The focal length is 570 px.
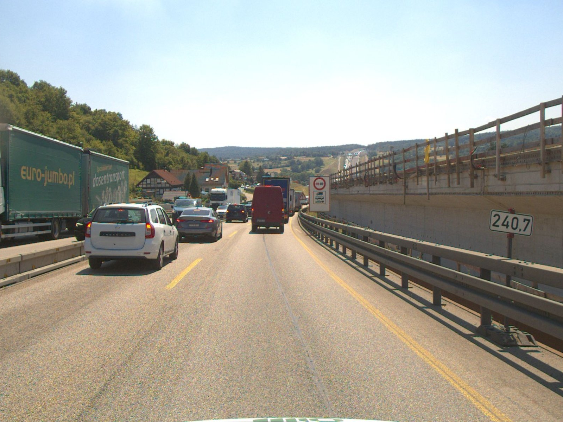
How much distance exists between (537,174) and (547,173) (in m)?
0.62

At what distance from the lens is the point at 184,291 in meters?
10.2

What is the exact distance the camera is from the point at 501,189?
18.0 metres

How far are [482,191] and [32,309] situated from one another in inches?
610

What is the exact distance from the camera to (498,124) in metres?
17.6

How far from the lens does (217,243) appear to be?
23.0 meters

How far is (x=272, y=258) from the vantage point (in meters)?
16.9

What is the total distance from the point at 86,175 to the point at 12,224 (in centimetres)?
789

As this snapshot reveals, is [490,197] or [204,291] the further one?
[490,197]

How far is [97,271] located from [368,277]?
616cm

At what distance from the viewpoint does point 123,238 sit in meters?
12.2

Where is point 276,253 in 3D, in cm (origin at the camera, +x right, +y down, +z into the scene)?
(-18, 132, 1886)

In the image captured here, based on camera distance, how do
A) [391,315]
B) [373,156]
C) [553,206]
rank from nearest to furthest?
1. [391,315]
2. [553,206]
3. [373,156]

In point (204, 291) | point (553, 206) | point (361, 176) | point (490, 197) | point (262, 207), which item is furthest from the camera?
point (361, 176)

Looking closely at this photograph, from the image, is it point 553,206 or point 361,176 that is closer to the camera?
point 553,206

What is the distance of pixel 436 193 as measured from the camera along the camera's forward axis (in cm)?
2439

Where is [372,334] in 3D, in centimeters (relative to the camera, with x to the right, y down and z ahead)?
(111, 145, 699)

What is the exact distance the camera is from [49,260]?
1276cm

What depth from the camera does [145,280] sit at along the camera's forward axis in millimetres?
11615

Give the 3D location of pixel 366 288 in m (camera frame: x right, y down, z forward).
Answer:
(1.63, 1.43, 10.99)

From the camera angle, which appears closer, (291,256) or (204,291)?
(204,291)

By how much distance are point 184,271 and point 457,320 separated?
705 centimetres

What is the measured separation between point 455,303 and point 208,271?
19.1 feet
